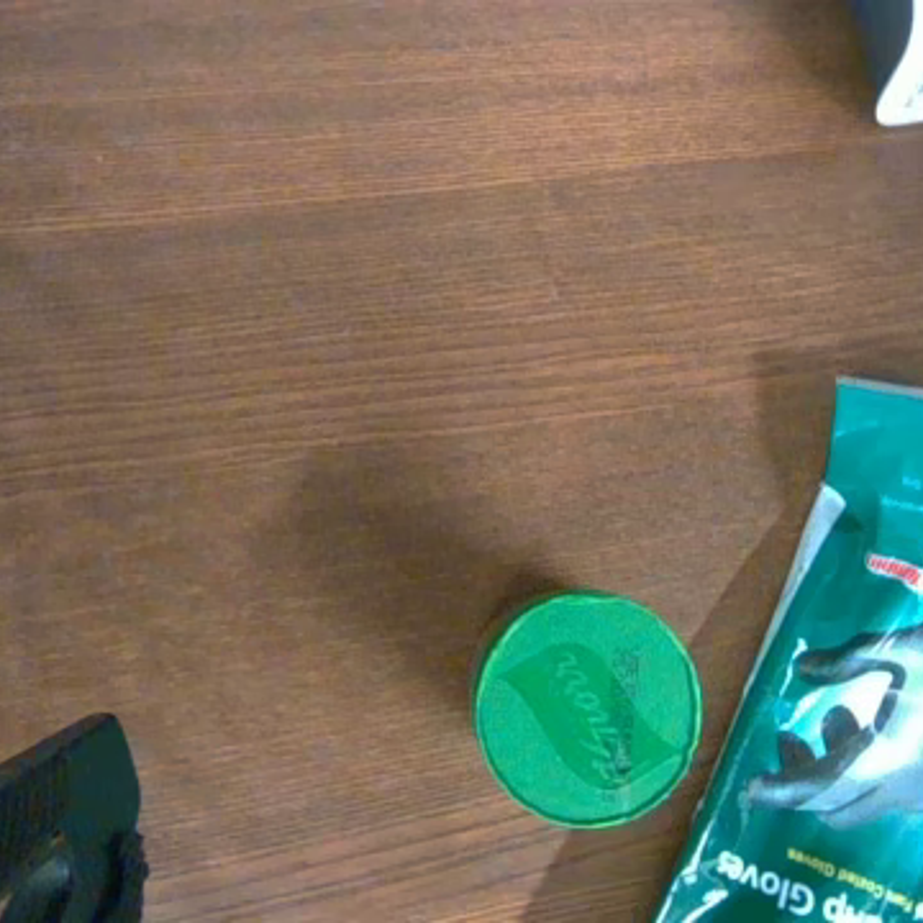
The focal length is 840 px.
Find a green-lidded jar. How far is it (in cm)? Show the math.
Position in the image: (585, 675)
Edges: (585, 593), (585, 826)
Apparent span = 826 - 593 = 233 px
Actual span: about 6.7 cm
Depth = focal length * actual span / apparent span = 840 * 6.7 / 233 = 24.2 cm
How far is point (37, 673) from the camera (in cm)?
30.1
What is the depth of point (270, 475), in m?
0.322
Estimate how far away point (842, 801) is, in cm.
30.3
